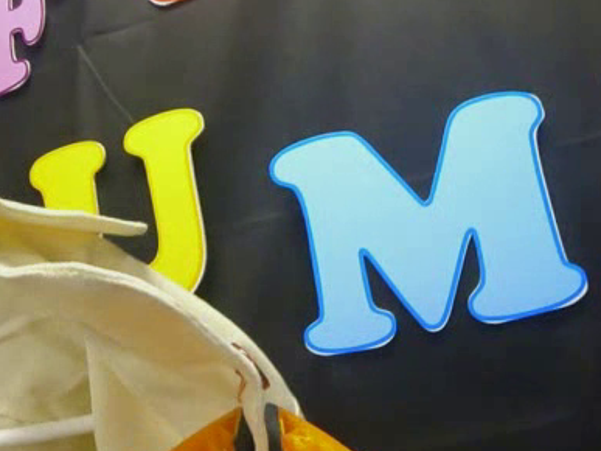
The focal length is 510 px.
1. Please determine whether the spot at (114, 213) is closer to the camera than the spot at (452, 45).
No
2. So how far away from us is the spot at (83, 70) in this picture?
701 mm
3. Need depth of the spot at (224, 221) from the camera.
633 mm
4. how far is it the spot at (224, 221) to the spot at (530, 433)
517 mm
